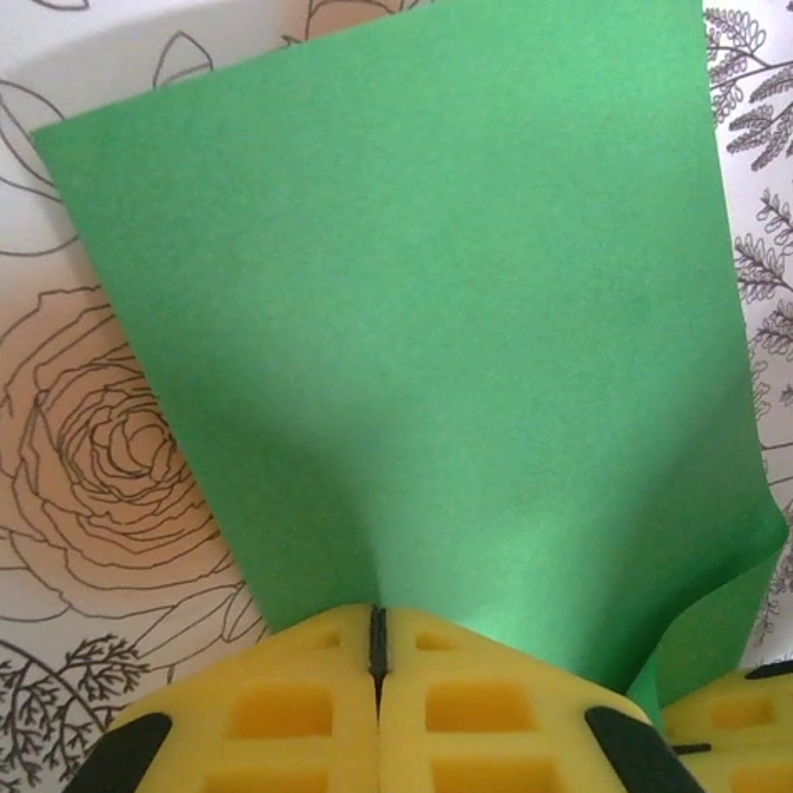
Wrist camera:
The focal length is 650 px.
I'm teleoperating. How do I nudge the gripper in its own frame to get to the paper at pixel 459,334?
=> 1.1 centimetres right, 4.1 centimetres up and 1.4 centimetres forward
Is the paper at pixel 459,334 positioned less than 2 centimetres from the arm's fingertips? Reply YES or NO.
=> NO
